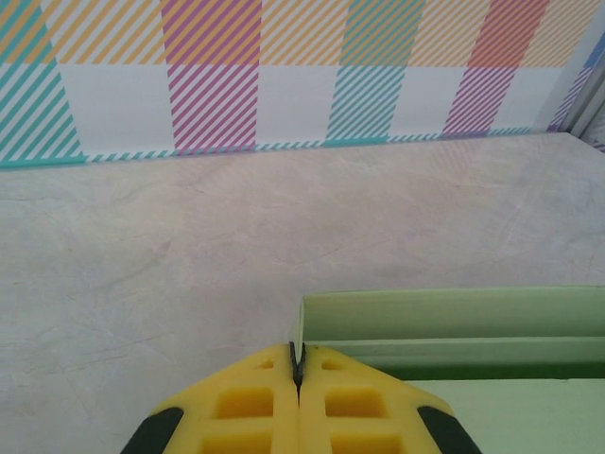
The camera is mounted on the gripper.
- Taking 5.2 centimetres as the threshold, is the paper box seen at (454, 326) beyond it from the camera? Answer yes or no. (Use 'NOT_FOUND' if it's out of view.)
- yes
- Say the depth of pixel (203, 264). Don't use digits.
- twenty-six centimetres
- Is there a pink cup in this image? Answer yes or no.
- no
